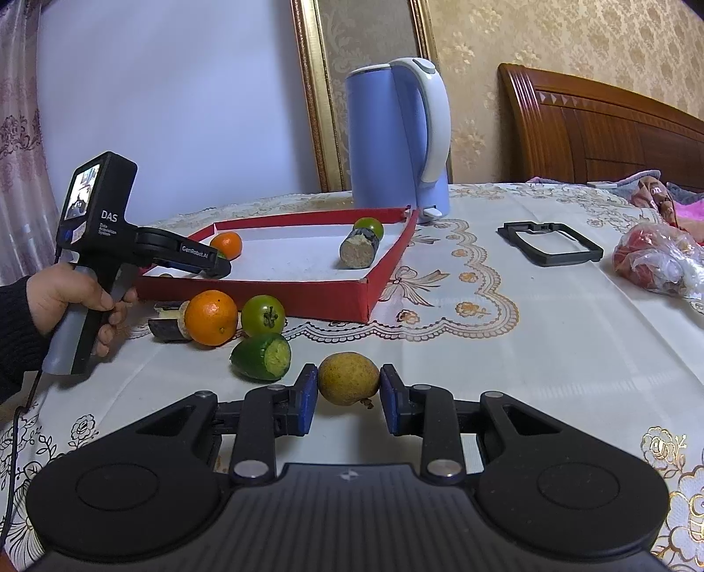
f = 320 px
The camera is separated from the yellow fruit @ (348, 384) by 12.8 cm.
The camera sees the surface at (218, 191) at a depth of 107.7 cm.
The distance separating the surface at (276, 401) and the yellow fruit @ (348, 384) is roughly 3.9 cm.
